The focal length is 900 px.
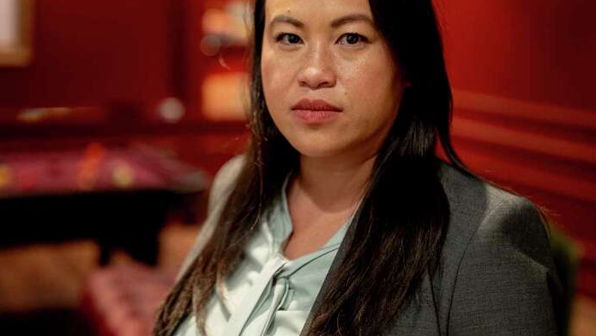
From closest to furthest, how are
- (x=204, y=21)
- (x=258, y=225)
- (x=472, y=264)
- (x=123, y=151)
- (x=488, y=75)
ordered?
(x=472, y=264)
(x=258, y=225)
(x=488, y=75)
(x=123, y=151)
(x=204, y=21)

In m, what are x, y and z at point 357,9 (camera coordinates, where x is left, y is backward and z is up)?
(-0.08, -1.25, 0.22)

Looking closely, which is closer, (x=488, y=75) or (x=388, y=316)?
(x=388, y=316)

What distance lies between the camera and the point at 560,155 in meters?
4.91

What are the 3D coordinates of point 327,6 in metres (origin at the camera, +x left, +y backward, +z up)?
(-0.04, -1.27, 0.23)

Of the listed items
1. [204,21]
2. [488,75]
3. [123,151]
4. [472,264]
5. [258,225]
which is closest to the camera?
[472,264]

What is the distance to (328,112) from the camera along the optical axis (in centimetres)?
129

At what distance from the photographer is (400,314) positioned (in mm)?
1190

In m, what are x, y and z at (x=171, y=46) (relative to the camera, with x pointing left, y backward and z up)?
(0.88, -6.27, 0.84)

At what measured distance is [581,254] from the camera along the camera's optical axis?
477 centimetres

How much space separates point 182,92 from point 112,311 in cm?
354

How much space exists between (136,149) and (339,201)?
3517mm

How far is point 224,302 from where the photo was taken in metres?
1.44

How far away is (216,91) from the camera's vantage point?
21.3ft

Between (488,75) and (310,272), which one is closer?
(310,272)

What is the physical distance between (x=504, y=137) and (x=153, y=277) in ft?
8.73

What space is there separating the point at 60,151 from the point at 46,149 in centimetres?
104

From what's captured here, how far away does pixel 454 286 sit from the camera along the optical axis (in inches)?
46.3

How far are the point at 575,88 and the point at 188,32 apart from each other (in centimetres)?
273

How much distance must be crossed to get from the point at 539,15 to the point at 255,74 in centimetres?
251

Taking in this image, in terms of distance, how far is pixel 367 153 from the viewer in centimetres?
138

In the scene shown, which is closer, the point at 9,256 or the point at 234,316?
the point at 234,316

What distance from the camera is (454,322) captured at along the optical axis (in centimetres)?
117
